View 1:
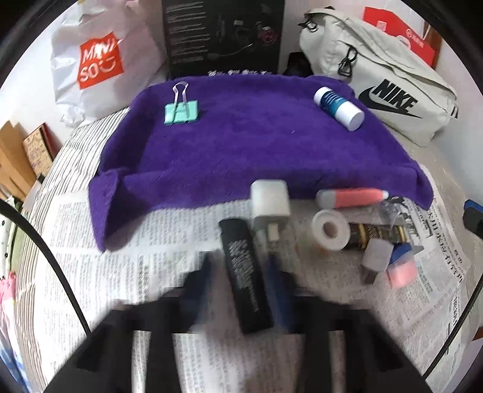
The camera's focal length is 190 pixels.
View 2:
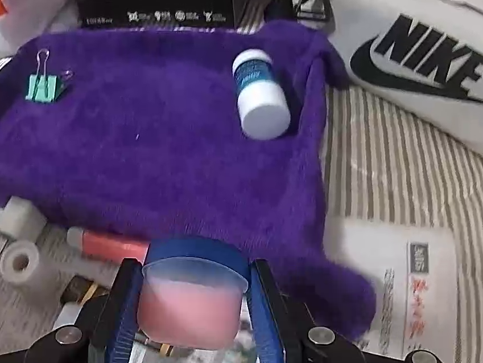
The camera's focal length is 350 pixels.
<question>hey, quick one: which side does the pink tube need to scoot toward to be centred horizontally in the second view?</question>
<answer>right</answer>
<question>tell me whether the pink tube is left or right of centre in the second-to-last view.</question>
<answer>right</answer>
